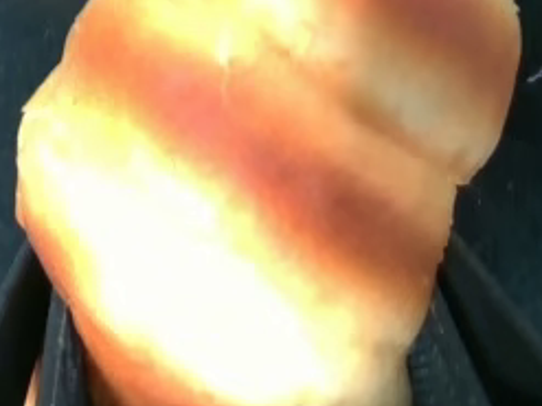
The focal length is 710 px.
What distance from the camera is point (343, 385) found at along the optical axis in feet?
0.27

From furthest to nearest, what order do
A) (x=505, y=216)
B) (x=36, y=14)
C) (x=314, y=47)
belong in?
(x=505, y=216), (x=36, y=14), (x=314, y=47)

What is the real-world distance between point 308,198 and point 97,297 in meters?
0.03

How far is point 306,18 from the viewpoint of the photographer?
0.08 meters

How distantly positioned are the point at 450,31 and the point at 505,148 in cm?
5.2

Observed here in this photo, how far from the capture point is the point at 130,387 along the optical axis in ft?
0.27

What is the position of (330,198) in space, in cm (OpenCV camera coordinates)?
(0.6, 0.0, 8.0)

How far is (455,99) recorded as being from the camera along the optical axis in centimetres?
8.4

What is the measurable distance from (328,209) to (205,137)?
0.052 ft

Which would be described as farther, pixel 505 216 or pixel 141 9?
pixel 505 216

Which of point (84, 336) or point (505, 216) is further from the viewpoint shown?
point (505, 216)

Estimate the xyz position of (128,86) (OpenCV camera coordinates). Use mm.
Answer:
(-16, -13, 79)

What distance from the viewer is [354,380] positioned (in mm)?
84

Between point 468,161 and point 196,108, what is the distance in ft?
0.11

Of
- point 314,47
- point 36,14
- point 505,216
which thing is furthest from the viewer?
point 505,216

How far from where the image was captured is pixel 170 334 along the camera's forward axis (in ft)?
0.26

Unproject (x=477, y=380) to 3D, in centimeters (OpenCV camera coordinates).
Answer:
(2.2, 2.0, 8.1)

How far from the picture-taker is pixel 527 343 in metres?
0.09

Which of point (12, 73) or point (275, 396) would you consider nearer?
point (275, 396)

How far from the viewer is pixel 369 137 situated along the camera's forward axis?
0.08 metres

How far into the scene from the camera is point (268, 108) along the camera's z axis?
0.08 meters

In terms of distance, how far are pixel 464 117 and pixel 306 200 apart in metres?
0.02
